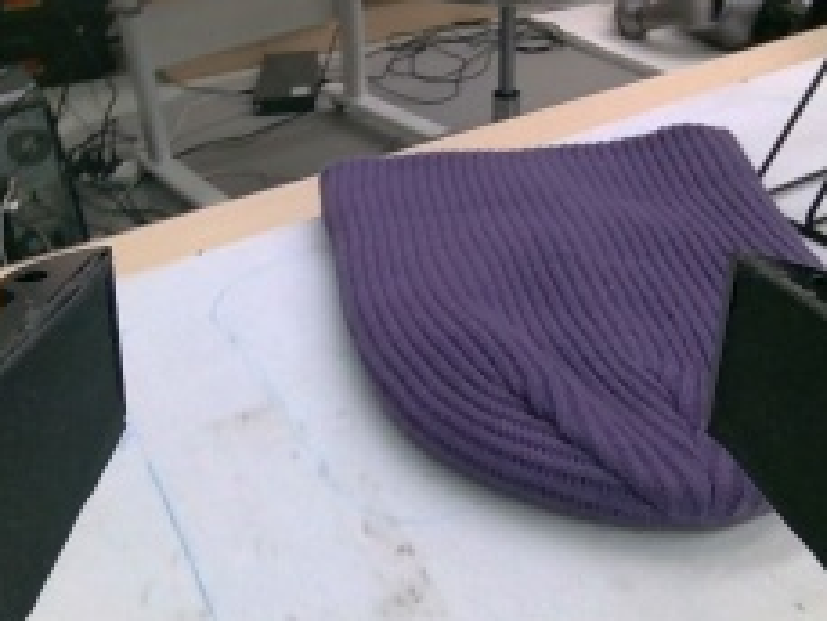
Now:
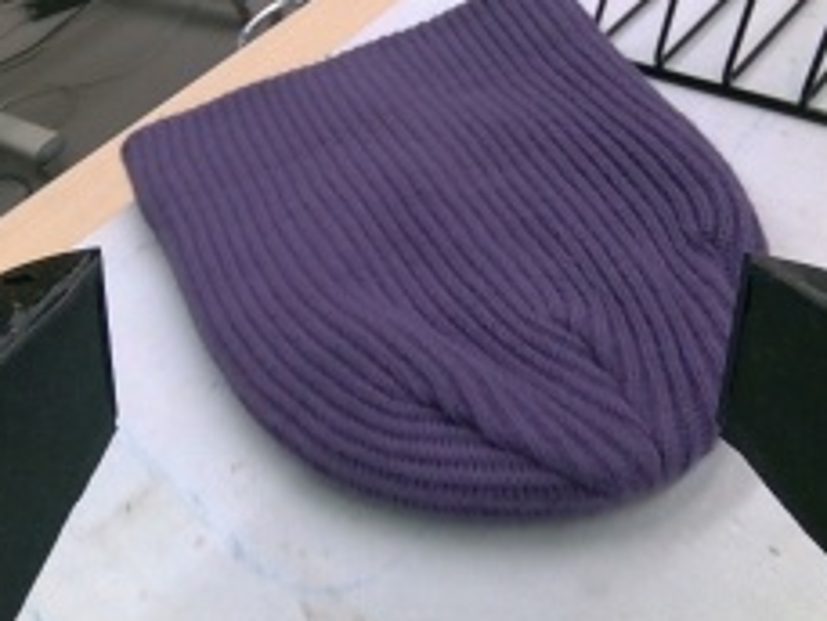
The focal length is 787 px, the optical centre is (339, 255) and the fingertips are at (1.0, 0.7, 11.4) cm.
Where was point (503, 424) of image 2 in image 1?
[578, 424]
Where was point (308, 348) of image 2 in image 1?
[432, 332]
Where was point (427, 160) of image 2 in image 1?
[574, 235]
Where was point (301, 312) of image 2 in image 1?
[433, 307]
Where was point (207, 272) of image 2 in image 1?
[365, 267]
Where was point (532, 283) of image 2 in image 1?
[637, 340]
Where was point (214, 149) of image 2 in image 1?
[398, 188]
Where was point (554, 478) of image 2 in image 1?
[610, 478]
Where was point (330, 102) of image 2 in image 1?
[504, 180]
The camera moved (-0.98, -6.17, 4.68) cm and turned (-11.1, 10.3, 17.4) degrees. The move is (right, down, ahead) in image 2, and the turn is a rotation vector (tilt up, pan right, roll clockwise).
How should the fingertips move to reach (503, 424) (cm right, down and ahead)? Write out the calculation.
Same point in image 1: (578, 424)
Lens distortion: small
Without the rotation = (578, 424) rotated by (11.1, -10.3, -17.4) degrees = (444, 214)
Parallax in y = 214 - 424 = -210 px
Pixels from centre = 214 - 255 = -41 px
Depth = (focal length · move down - pixels from centre · move ahead) / parallax = (787 · (-6.17) - (-41) · 4.68) / (-210) = (-4855.79 - (-191.88)) / (-210) = -4663.91 / (-210) = 22.2 cm
Right of the camera = (x - centre x) · depth / focal length = (503 - 339) · 22.2 / 787 = 4.6 cm
Down from the camera = (y - centre y) · depth / focal length = (424 - 255) · 22.2 / 787 = 4.8 cm
From the fingertips = (right, down, depth) - fingertips = (4.6, 4.8, 22.2) - (1.0, 0.7, 11.4) = (3.6, 4.1, 10.8) cm
Between the fingers? no
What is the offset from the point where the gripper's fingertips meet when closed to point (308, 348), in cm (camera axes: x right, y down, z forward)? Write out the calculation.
Same point in image 1: (432, 332)
Lens distortion: small
Without the rotation = (432, 332) rotated by (11.1, -10.3, -17.4) degrees = (287, 171)
Parallax in y = 171 - 348 = -177 px
Pixels from centre = 171 - 255 = -84 px
Depth = (focal length · move down - pixels from centre · move ahead) / parallax = (787 · (-6.17) - (-84) · 4.68) / (-177) = (-4855.79 - (-393.12)) / (-177) = -4462.67 / (-177) = 25.2 cm
Right of the camera = (x - centre x) · depth / focal length = (308 - 339) · 25.2 / 787 = -1.0 cm
Down from the camera = (y - centre y) · depth / focal length = (348 - 255) · 25.2 / 787 = 3.0 cm
From the fingertips = (right, down, depth) - fingertips = (-1.0, 3.0, 25.2) - (1.0, 0.7, 11.4) = (-2.0, 2.3, 13.8) cm
Between the fingers? no
